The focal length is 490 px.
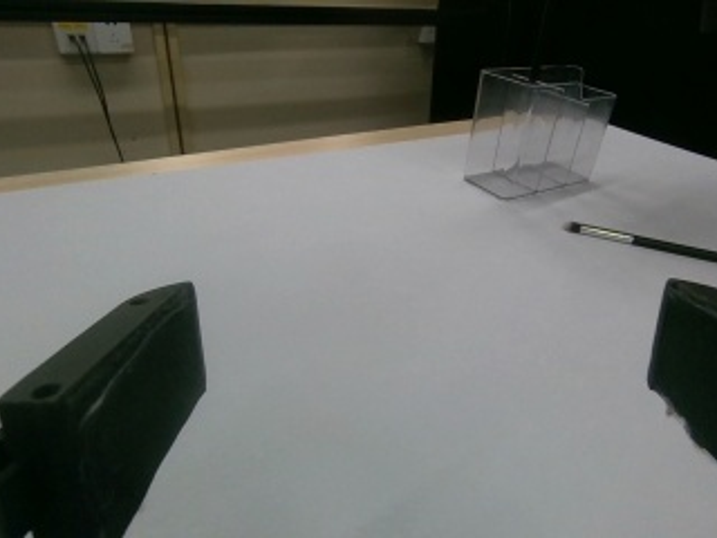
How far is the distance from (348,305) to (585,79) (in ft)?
3.230

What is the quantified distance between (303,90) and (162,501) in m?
1.613

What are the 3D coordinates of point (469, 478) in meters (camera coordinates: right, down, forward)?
(0.045, 0.085, 0.195)

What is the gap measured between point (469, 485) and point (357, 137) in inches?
19.64

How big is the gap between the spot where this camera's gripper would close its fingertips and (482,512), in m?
0.115

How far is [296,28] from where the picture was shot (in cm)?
152.9

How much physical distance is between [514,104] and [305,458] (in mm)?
328

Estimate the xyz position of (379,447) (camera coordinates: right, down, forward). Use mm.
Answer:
(9, 75, 205)

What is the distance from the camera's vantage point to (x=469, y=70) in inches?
52.64

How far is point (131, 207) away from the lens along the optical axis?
0.376 meters

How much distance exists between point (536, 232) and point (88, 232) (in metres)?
0.331

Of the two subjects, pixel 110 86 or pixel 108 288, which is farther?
pixel 110 86

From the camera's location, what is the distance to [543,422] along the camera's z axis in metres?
0.220

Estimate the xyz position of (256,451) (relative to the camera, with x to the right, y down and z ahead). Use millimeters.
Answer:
(-42, 75, 201)

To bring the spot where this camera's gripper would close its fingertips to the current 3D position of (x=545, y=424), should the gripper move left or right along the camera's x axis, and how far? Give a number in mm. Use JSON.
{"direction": "right", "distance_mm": 72}

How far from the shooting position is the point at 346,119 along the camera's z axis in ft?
5.826

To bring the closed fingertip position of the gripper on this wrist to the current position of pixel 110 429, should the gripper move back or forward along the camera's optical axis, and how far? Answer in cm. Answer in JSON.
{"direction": "back", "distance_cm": 4.8}

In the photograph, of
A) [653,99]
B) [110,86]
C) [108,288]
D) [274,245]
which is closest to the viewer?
[108,288]

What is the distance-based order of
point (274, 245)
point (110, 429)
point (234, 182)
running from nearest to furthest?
point (110, 429) → point (274, 245) → point (234, 182)

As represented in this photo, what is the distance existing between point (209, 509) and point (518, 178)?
35.4 cm

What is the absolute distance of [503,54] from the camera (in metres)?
1.217

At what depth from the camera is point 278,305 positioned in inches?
11.15

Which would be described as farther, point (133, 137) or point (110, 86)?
point (133, 137)

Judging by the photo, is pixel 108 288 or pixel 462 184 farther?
pixel 462 184

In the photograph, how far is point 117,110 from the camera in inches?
54.29

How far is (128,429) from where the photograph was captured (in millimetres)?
69

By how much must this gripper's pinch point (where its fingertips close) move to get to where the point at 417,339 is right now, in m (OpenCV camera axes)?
(0.019, 0.031, 0.152)
